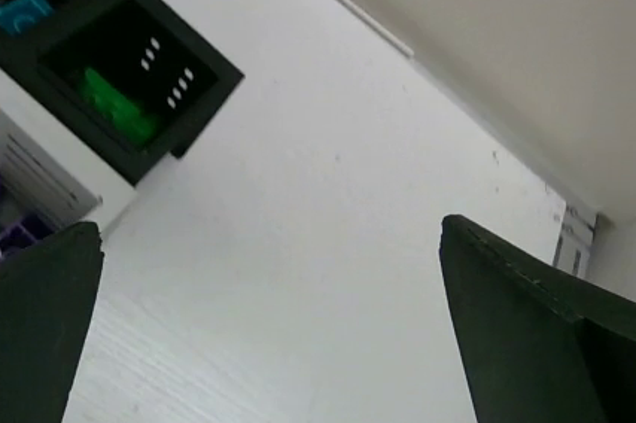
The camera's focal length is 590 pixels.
- the small teal lego at (17, 15) side relative to gripper (left/right): left
- end effector to the small teal lego at (17, 15) axial: 0.221 metres
